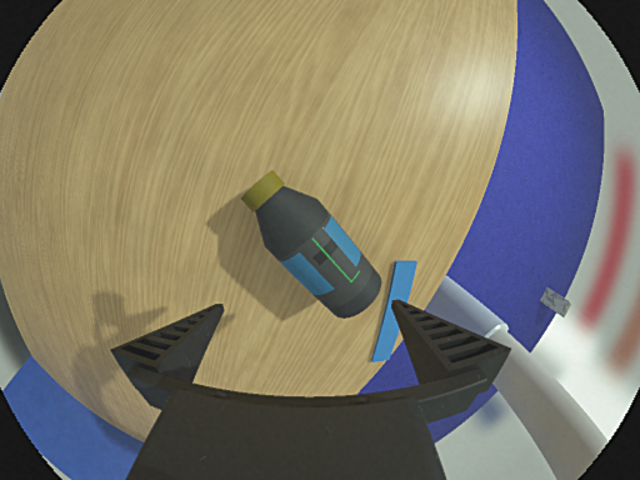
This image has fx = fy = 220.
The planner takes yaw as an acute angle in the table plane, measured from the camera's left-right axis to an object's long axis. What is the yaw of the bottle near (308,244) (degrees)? 51°
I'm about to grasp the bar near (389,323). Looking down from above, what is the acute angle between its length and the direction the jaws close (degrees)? 84°
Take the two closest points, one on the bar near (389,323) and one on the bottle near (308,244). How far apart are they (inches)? 1.2in
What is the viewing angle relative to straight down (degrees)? 19°
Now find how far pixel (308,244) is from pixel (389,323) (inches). 5.9in
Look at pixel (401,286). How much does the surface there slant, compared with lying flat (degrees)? 0°
